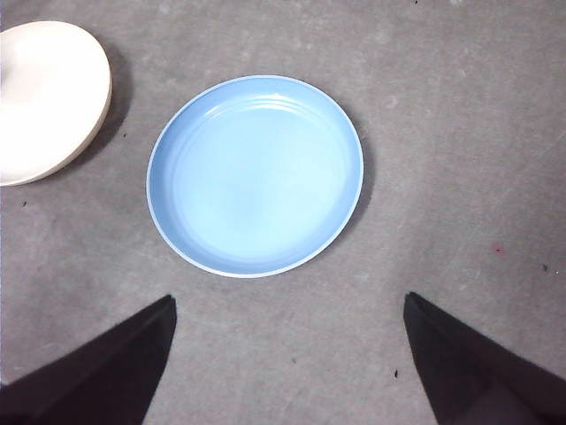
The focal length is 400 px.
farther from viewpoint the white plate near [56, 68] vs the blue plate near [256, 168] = The white plate.
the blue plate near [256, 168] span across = 19.6 cm.
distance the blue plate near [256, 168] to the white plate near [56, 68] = 28.2 cm.
